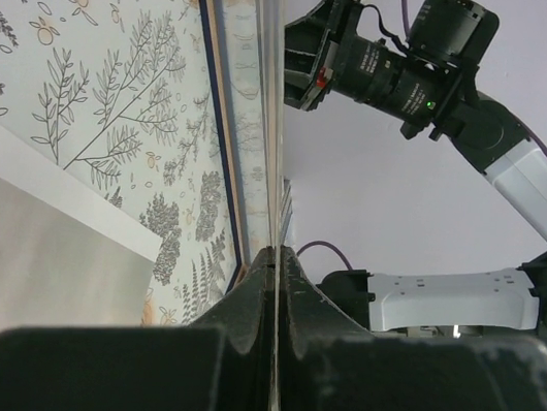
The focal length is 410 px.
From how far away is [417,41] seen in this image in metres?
0.373

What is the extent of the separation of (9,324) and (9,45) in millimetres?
102

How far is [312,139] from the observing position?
74.2 cm

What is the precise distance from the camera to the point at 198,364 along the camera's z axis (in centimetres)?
3.2

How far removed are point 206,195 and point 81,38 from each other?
18.3 centimetres

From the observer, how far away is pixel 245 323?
0.080 metres

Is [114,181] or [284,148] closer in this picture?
[114,181]

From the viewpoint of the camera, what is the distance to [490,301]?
0.475 metres

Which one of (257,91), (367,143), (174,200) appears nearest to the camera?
(174,200)

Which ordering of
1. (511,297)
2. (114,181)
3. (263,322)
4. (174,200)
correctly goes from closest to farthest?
(263,322)
(114,181)
(174,200)
(511,297)

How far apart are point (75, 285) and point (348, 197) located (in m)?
0.654

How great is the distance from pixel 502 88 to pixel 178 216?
596 mm

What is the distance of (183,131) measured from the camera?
0.977ft

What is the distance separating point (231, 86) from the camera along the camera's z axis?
39.1 cm

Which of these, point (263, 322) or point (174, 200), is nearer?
point (263, 322)

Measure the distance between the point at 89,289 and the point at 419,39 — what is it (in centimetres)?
34.5

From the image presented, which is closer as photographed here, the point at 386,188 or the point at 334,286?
the point at 334,286

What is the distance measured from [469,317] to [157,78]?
0.446 meters

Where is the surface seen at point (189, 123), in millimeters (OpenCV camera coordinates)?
(-64, -62, 308)

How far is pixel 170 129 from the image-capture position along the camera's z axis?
0.278 metres

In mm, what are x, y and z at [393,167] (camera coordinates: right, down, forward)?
(222, -70, 743)

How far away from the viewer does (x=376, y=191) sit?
0.773 meters

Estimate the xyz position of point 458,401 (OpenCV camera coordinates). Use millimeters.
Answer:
(14, 15, 30)
